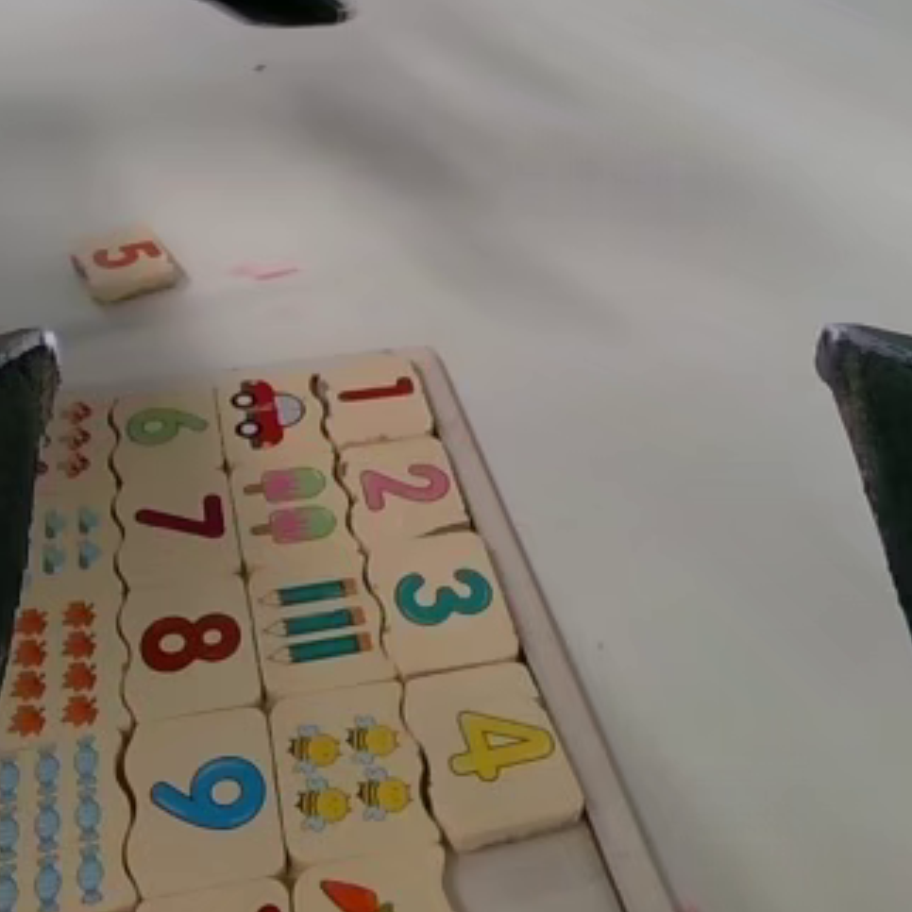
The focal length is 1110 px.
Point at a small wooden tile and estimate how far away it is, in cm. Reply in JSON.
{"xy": [499, 774], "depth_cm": 20.7}
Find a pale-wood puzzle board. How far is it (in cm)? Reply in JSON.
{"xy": [565, 902], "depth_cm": 19.1}
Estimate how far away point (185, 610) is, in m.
0.243
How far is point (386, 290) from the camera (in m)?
0.354
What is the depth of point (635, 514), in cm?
26.9
